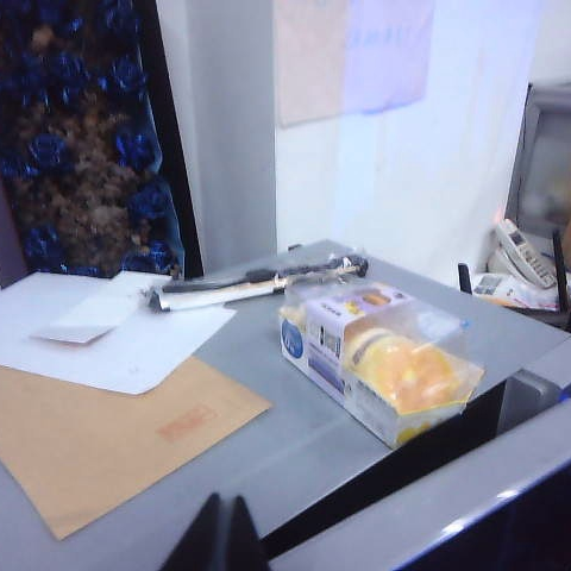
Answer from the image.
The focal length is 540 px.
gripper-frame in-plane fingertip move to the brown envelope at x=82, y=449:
Left 11 centimeters / down 16 centimeters.
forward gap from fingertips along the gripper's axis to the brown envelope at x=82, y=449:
16 centimeters.
